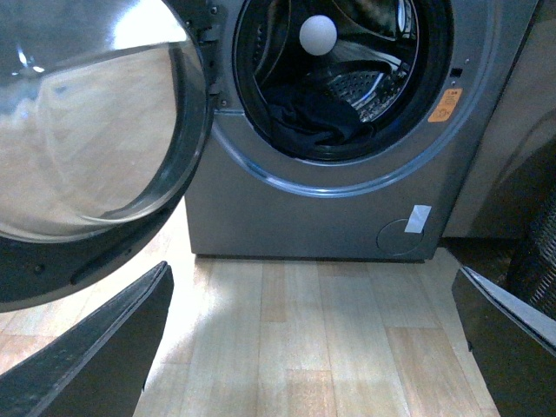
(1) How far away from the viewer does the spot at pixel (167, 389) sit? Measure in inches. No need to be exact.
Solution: 24
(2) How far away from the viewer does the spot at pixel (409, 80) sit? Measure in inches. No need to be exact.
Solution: 26
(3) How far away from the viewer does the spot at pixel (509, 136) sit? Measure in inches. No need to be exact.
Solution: 27
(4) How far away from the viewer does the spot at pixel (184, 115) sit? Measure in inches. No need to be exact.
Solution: 22
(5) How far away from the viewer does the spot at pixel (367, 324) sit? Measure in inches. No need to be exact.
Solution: 30
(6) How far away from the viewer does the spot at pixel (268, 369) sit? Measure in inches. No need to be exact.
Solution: 26
